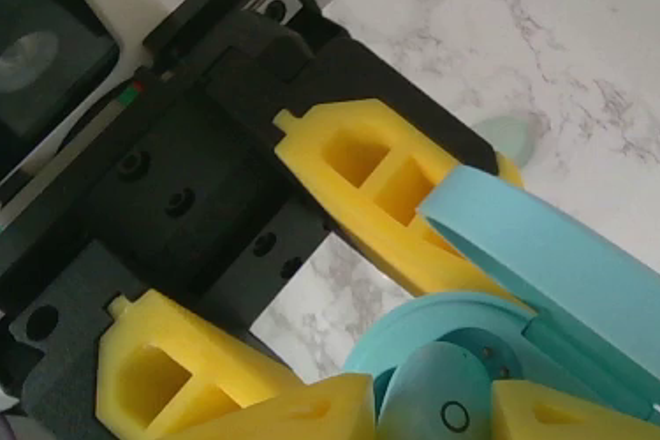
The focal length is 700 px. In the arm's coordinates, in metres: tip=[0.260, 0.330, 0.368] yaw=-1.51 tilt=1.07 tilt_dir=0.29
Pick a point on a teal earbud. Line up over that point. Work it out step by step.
Teal earbud: at (439, 419)
Going straight down, the gripper lands at: (432, 406)
Gap right in the picture ~ 0.003 m
Gap up in the picture ~ -0.002 m
Picture right, in the arm's axes = (cos(yaw), sin(yaw)) = (cos(-1.51), sin(-1.51)) = (0.061, -0.998)
Picture up, in the arm's axes = (-sin(yaw), cos(yaw)) = (0.998, 0.061)
Move = gap right * picture right + gap up * picture up = 0.003 * (0.061, -0.998) + (-0.002) * (0.998, 0.061) = (-0.002, -0.003) m
Goal = tip + move = (0.260, 0.330) + (-0.002, -0.003) = (0.258, 0.327) m
Length of the move = sqrt((-0.002)**2 + (-0.003)**2) = 0.004 m
Lined up to begin with (within 0.02 m)? 0.004 < 0.02, so yes
